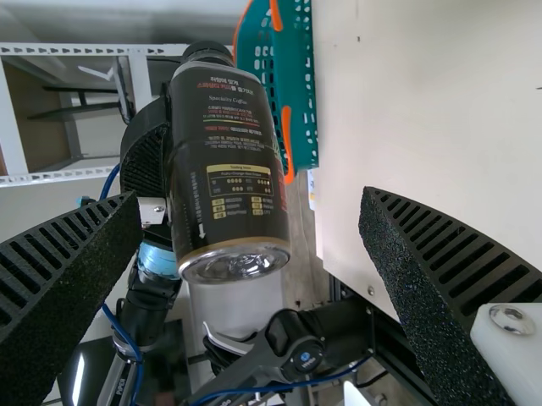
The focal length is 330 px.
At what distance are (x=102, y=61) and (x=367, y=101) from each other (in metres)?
0.968

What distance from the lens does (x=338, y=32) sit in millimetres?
488

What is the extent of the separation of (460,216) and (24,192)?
102.75 inches

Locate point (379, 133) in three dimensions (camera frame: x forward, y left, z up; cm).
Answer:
(43.7, -14.2, 9.2)

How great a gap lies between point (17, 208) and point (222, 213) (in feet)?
8.685

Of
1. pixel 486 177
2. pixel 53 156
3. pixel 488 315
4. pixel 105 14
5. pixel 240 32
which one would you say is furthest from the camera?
pixel 53 156

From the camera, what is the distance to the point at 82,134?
1.650 m

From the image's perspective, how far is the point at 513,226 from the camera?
11.30 inches

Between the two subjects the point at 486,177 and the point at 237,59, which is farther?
the point at 237,59

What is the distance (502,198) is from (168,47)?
3.518 feet

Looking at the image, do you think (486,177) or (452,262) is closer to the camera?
(452,262)

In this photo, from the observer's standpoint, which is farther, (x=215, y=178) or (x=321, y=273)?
(x=321, y=273)

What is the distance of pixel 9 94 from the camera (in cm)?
95.3

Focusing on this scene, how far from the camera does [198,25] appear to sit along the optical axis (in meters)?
1.195

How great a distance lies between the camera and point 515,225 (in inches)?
11.23

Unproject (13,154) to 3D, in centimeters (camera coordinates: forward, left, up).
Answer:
(98.5, 77.4, 14.5)

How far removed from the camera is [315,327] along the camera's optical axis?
509 millimetres

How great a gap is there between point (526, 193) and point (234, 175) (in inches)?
10.19

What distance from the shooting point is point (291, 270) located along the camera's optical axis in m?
3.039

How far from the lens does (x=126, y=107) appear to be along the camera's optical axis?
109.1 cm

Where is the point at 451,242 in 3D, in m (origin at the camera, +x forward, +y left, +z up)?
(0.085, -0.046, -0.010)

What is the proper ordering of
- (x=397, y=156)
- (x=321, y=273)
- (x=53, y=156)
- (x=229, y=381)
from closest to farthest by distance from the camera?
(x=397, y=156)
(x=229, y=381)
(x=53, y=156)
(x=321, y=273)

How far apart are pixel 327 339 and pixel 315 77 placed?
17.12 inches
